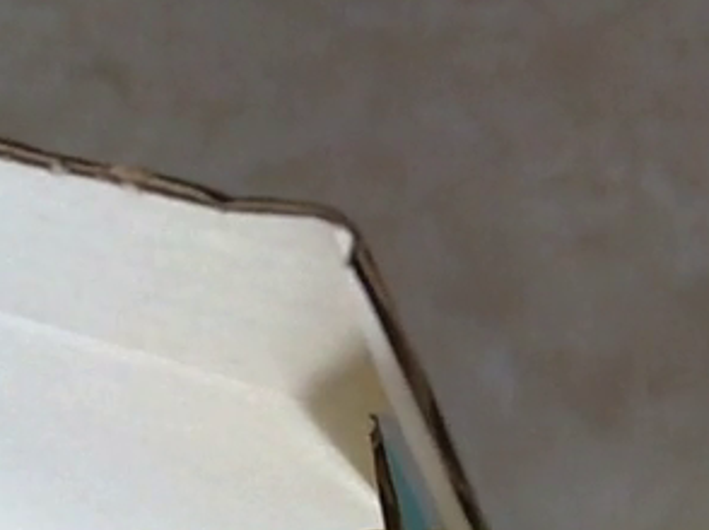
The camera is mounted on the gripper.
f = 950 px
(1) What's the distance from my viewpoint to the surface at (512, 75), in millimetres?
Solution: 328 mm.
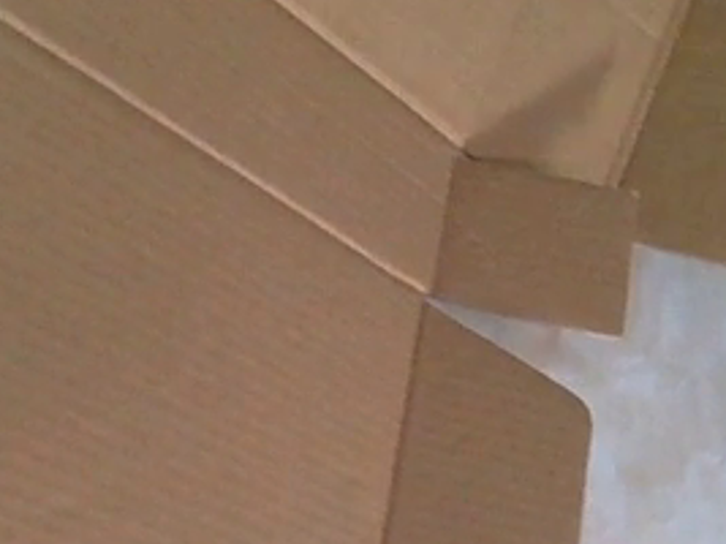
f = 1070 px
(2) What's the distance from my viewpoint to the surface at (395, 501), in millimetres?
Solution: 257 mm.
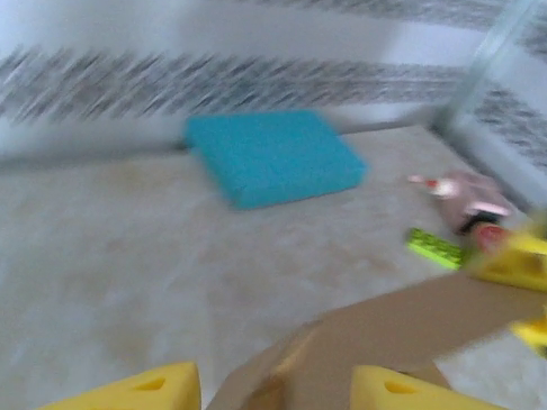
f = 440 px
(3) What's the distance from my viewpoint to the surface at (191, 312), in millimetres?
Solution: 372 mm.
